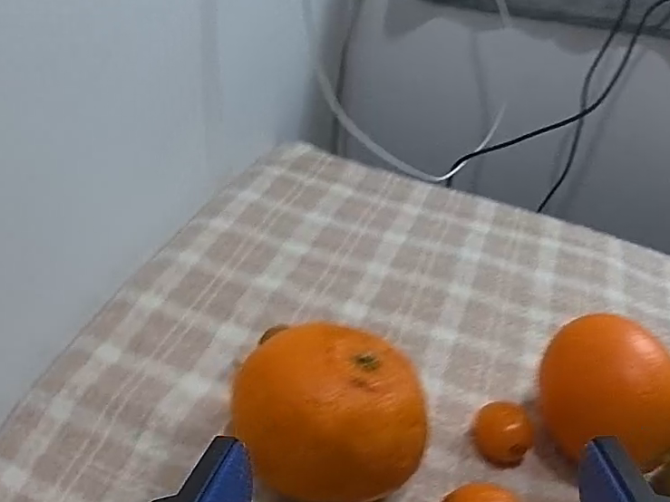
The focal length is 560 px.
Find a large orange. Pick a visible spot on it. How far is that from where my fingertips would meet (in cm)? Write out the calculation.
Where the fingertips would meet: at (415, 444), depth ≈ 13.1 cm
Large orange: at (328, 409), depth ≈ 17.7 cm
Ahead = object depth - fingertip depth = 17.7 - 13.1 = 4.6 cm
Right of the fingertips ≈ -2.8 cm
Down from the fingertips ≈ 0.1 cm
Distance = √(ahead² + right² + down²) = √(4.6² + (-2.8)² + 0.1²) = 5.4 cm
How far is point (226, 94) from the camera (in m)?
0.33
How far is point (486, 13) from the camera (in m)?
0.47
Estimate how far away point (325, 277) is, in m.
0.31
